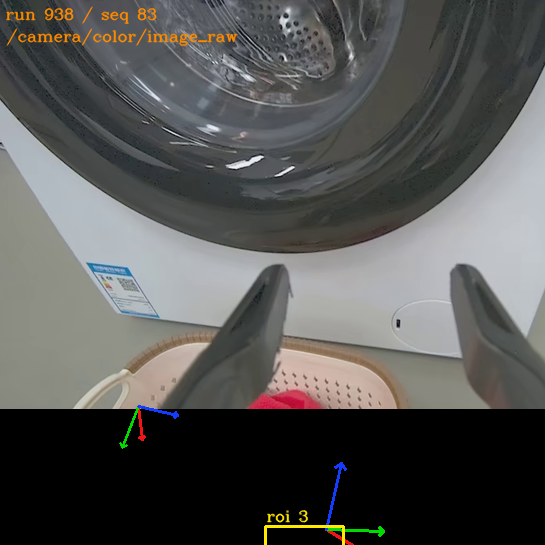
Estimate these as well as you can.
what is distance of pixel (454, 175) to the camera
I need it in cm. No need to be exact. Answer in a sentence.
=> From where the picture was taken, pixel (454, 175) is about 33cm away.
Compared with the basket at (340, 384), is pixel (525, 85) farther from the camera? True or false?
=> False
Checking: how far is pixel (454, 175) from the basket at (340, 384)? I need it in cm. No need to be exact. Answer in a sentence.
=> The basket at (340, 384) lies at a distance from pixel (454, 175) of about 25cm.
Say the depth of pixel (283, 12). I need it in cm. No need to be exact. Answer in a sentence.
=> In camera coordinates, pixel (283, 12) has a depth of 38cm.
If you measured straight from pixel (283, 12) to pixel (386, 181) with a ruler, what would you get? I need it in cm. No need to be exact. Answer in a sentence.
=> The distance of pixel (283, 12) from pixel (386, 181) is about 18cm.
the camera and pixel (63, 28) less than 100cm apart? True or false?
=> True
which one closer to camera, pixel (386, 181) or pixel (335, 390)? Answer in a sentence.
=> Depth-wise, of pixel (386, 181) and pixel (335, 390), the nearer is pixel (386, 181).
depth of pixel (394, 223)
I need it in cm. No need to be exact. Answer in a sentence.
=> In camera coordinates, pixel (394, 223) has a depth of 38cm.
